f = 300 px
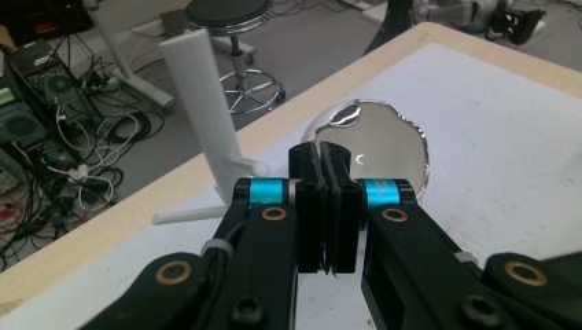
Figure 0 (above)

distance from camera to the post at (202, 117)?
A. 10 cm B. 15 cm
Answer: B
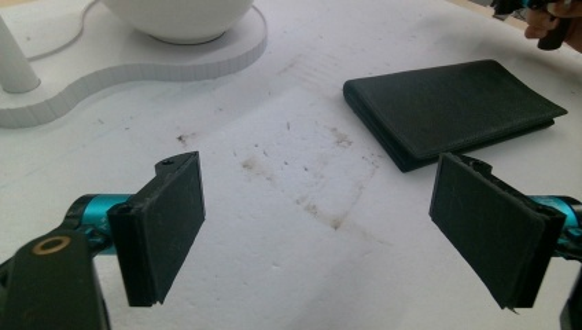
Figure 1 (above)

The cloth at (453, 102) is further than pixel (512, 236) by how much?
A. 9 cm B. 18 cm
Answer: B
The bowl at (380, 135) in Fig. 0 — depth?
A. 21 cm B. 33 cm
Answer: B
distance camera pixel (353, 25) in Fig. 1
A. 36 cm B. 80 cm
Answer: A
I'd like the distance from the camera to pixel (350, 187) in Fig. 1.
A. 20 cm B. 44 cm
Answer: A
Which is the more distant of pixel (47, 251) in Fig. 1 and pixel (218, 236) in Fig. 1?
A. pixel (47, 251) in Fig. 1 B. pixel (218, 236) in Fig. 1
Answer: B
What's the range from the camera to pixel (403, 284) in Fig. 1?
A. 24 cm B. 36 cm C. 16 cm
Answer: C
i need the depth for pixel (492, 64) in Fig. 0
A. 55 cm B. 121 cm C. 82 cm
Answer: A
